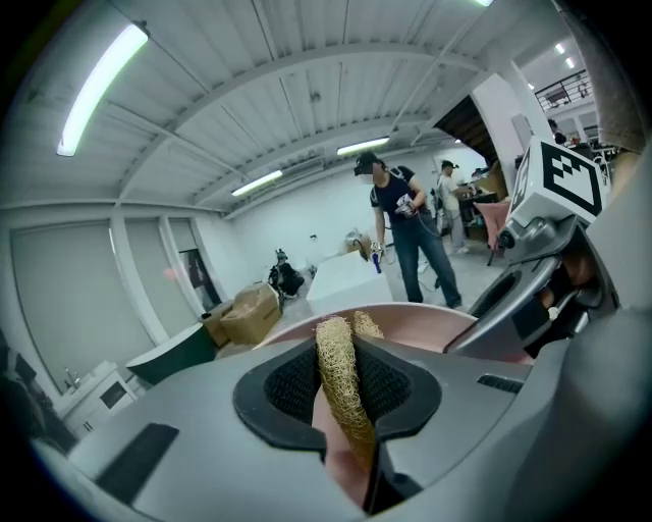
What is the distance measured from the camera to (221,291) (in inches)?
121.61

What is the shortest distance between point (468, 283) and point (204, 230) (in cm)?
505.9

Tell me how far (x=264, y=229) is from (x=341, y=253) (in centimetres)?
236.4

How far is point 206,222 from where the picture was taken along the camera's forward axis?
124.00 inches

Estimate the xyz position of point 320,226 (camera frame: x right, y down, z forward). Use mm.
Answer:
(-301, -952, 4267)

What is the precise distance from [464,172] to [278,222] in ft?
20.20

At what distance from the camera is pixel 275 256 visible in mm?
4382

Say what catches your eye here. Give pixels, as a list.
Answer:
- scrubber (339, 382)

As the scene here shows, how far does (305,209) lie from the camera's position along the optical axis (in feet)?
13.71

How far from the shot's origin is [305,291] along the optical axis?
3.43 meters

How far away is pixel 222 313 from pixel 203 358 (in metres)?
0.75

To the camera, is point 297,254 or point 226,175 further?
point 297,254

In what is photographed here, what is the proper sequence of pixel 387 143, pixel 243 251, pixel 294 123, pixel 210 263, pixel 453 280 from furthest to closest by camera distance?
pixel 243 251
pixel 387 143
pixel 210 263
pixel 294 123
pixel 453 280

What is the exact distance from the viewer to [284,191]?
12.318 ft

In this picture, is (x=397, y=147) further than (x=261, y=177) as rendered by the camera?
Yes

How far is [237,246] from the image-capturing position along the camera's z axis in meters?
4.13

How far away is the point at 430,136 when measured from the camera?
124.03 inches

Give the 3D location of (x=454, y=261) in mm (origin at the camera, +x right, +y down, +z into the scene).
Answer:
(2105, 14, 2220)
